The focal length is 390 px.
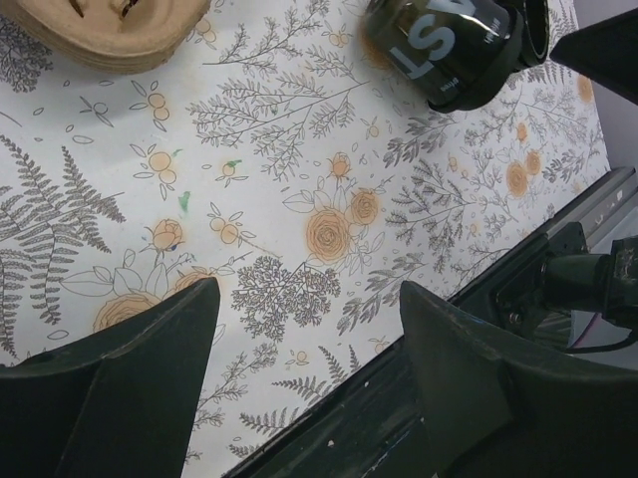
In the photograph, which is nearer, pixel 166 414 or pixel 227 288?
pixel 166 414

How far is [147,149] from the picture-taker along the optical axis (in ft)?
0.756

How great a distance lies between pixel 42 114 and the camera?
0.668ft

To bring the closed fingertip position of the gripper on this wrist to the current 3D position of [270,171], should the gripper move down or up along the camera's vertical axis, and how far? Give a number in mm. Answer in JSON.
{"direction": "up", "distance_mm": 67}

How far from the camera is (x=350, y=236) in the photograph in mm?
307

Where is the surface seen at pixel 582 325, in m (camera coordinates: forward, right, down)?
(0.495, 0.348, 0.106)

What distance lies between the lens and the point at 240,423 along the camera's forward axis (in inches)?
10.09

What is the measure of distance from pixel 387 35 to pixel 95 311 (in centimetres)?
27.9

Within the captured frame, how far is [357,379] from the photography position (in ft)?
1.024

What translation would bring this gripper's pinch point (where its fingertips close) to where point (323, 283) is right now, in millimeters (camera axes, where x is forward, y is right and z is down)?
(144, 11, 12)

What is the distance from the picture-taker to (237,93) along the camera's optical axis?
10.28 inches

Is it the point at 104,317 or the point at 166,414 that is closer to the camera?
the point at 166,414

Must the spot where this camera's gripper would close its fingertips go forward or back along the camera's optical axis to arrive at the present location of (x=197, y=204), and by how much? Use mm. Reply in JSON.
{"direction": "forward", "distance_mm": 96}

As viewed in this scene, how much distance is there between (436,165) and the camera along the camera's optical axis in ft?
1.187

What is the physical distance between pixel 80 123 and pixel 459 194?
1.040 feet

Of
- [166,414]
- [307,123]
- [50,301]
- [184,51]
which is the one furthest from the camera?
[307,123]

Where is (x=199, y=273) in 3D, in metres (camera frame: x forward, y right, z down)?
(0.245, -0.070, 0.019)

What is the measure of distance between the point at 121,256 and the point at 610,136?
68.2cm

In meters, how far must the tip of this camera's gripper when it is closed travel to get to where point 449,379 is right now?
0.065

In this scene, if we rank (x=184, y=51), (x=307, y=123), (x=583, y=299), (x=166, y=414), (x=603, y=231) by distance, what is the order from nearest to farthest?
(x=166, y=414), (x=184, y=51), (x=307, y=123), (x=583, y=299), (x=603, y=231)

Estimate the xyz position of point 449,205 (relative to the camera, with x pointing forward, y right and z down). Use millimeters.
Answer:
(369, 130, -35)

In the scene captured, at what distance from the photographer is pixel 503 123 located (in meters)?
0.420

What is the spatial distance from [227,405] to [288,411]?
0.152 ft

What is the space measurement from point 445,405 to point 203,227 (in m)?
0.187

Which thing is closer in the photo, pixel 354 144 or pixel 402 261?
pixel 354 144

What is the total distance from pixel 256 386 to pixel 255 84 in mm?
206

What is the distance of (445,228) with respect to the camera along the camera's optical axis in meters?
0.365
